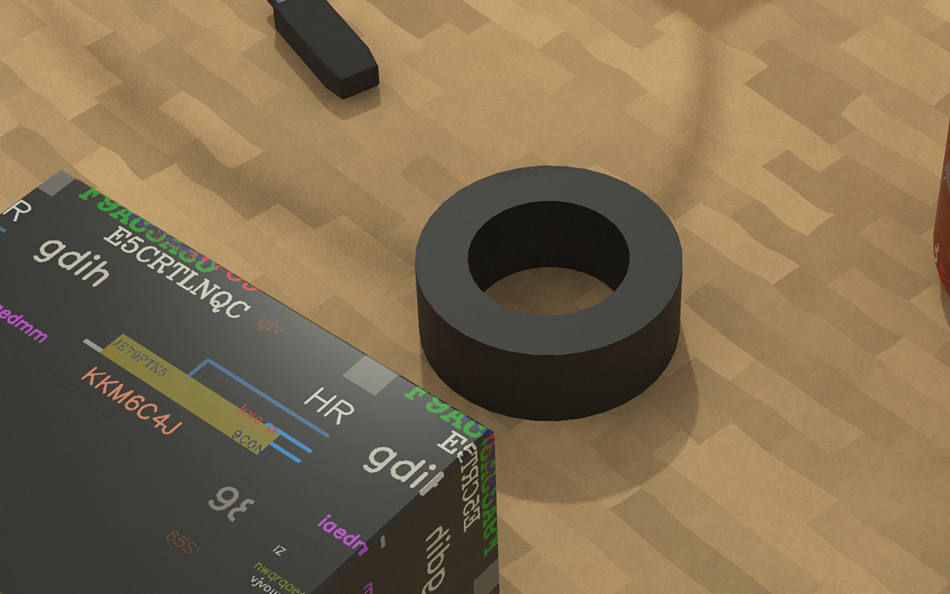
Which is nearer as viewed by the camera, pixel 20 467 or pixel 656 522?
pixel 20 467

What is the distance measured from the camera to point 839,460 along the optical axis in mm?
492

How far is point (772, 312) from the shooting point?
520 mm

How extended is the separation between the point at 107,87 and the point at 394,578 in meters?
0.199

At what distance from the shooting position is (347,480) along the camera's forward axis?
0.408m

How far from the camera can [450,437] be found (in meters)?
0.414

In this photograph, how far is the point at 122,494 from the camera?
40.8cm

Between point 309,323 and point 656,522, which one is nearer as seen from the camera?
point 309,323

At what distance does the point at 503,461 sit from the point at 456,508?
7.7 cm

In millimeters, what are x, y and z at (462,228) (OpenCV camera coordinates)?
(-3, -14, 512)

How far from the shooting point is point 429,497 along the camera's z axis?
16.07 inches

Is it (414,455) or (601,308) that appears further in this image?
(601,308)

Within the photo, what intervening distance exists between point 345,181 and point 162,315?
0.398ft

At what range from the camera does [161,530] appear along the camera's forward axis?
0.402 metres

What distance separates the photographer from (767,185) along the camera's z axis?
1.791ft

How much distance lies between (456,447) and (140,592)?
0.056 metres

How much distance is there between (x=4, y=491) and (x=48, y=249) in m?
0.054

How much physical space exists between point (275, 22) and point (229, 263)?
0.245 ft

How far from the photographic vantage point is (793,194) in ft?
1.784

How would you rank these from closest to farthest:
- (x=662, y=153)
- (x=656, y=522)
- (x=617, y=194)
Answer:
(x=656, y=522)
(x=617, y=194)
(x=662, y=153)

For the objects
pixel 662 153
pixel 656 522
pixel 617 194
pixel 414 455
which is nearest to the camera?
pixel 414 455

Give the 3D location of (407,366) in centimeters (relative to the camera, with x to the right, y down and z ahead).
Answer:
(-1.3, 1.4, 51.2)

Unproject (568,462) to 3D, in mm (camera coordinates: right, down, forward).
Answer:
(18, 32, 494)
